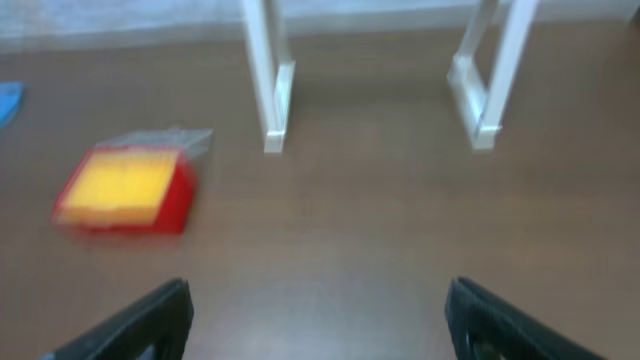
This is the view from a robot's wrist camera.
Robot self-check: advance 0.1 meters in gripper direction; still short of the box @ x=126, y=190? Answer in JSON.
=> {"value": true}
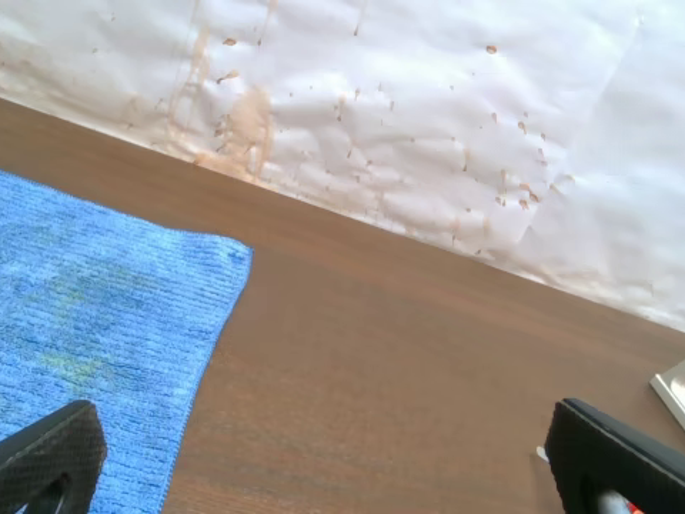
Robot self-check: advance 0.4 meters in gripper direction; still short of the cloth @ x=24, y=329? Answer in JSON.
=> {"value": false}
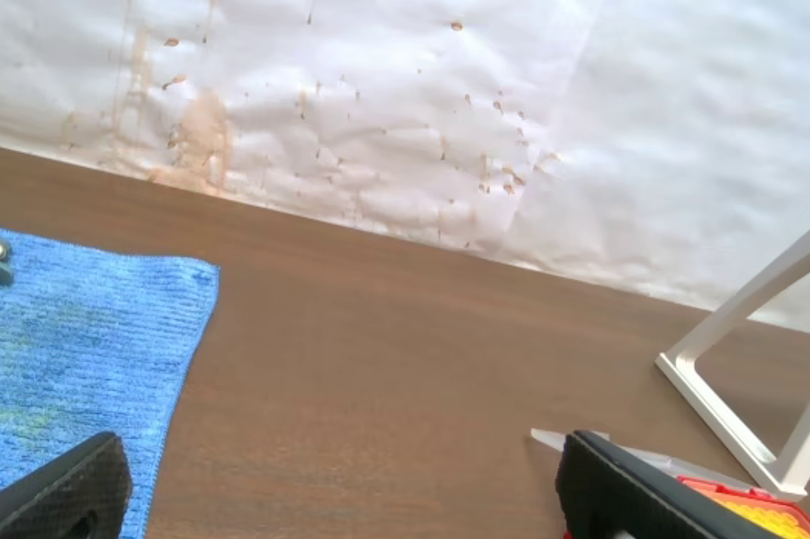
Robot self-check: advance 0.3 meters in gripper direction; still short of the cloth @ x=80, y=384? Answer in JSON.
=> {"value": false}
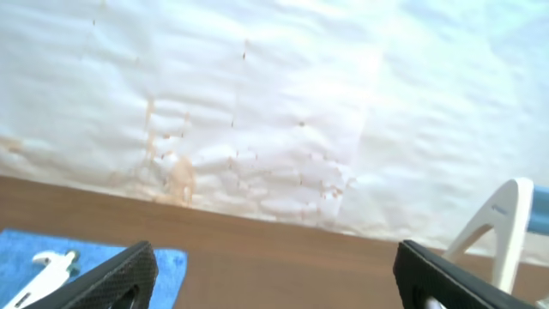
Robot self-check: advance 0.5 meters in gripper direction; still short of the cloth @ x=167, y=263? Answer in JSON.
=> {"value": false}
